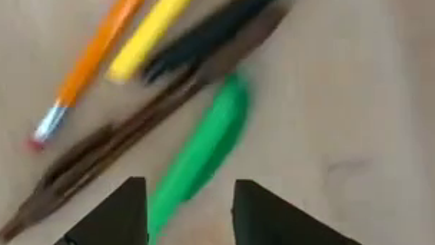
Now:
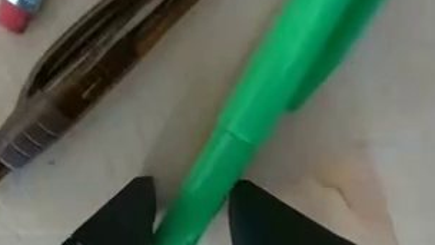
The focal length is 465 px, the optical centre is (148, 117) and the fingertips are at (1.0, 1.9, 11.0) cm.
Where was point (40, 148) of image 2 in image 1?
[46, 215]
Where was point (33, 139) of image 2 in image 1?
[43, 211]
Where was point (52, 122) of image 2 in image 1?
[54, 202]
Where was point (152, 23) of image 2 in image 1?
[111, 152]
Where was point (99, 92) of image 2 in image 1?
[80, 186]
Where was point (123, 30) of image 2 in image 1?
[96, 156]
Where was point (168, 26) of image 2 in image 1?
[120, 154]
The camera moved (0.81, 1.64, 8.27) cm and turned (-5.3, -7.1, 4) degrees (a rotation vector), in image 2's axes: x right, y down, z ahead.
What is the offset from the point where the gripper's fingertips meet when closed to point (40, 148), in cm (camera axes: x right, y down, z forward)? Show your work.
In image 1: (46, 215)
Lens distortion: small
Without the rotation = (46, 215) rotated by (5.3, 7.1, -4) degrees = (111, 174)
Parallax in x = 111 - 40 = 71 px
Pixels from centre = 111 - 148 = -37 px
Depth = (focal length * move right - pixels from centre * move ahead) / parallax = (465 * 0.81 - (-37) * 8.27) / 71 = (376.65 - (-305.99)) / 71 = 682.64 / 71 = 9.6 cm
Right of the camera = (x - centre x) * depth / focal length = (40 - 148) * 9.6 / 465 = -2.2 cm
Down from the camera = (y - centre y) * depth / focal length = (148 - 117) * 9.6 / 465 = 0.6 cm
Offset = (right, down, depth) - fingertips = (-2.2, 0.6, 9.6) - (1.0, 1.9, 11.0) = (-3.2, -1.3, -1.4) cm
Would closing now pinch that exact spot? maybe
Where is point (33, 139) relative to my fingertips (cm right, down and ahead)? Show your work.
In image 1: (43, 211)
Lens distortion: small
Without the rotation = (43, 211) rotated by (5.3, 7.1, -4) degrees = (108, 170)
Parallax in x = 108 - 33 = 75 px
Pixels from centre = 108 - 148 = -40 px
Depth = (focal length * move right - pixels from centre * move ahead) / parallax = (465 * 0.81 - (-40) * 8.27) / 75 = (376.65 - (-330.8)) / 75 = 707.45 / 75 = 9.4 cm
Right of the camera = (x - centre x) * depth / focal length = (33 - 148) * 9.4 / 465 = -2.3 cm
Down from the camera = (y - centre y) * depth / focal length = (139 - 117) * 9.4 / 465 = 0.4 cm
Offset = (right, down, depth) - fingertips = (-2.3, 0.4, 9.4) - (1.0, 1.9, 11.0) = (-3.3, -1.5, -1.6) cm
Would closing now pinch that exact spot? no
